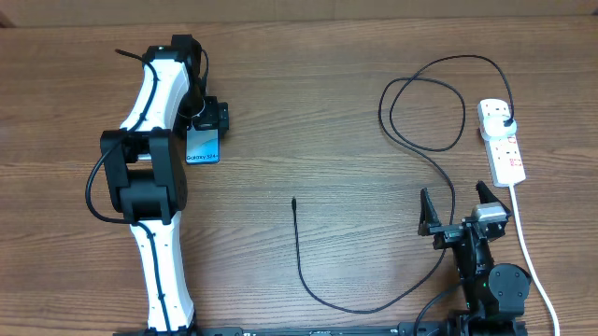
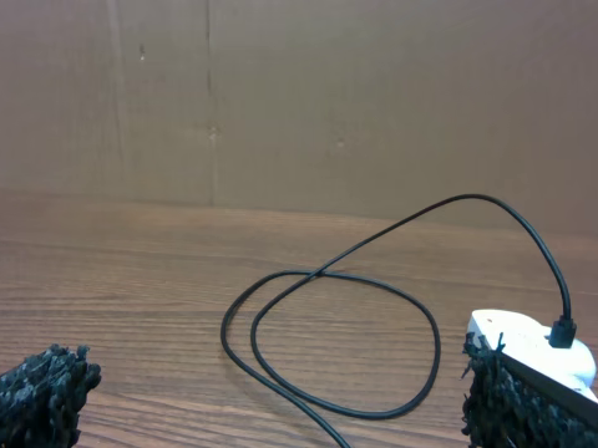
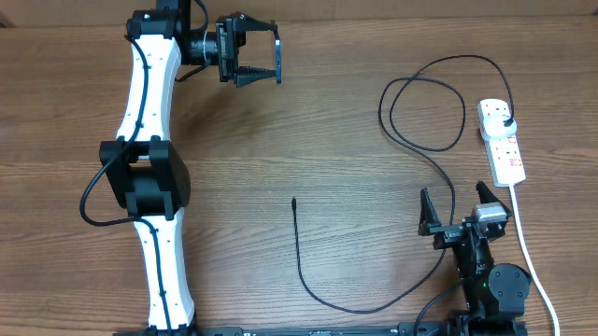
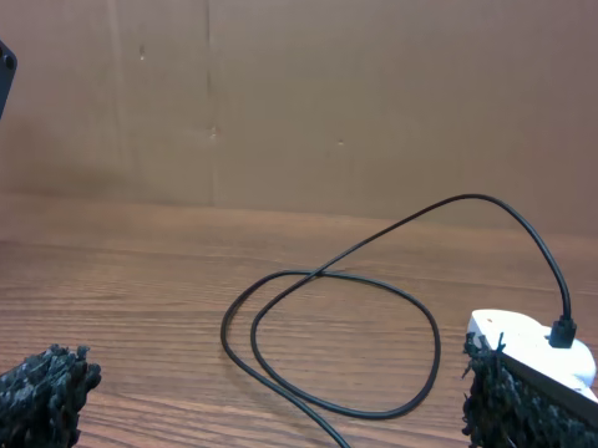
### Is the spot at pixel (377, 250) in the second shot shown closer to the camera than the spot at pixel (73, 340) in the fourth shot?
No

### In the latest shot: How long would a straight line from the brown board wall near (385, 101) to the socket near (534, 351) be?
37.6 cm

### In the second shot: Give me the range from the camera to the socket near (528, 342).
30.1 cm

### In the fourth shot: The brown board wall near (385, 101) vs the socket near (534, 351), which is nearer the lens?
The socket

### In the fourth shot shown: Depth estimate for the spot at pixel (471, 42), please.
52.1 cm

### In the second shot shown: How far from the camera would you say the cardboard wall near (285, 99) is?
57.3 cm

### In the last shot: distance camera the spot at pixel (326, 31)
53.2 cm

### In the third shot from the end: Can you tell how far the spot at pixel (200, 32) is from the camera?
54.8 cm

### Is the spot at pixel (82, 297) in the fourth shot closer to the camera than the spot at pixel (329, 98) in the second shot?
Yes

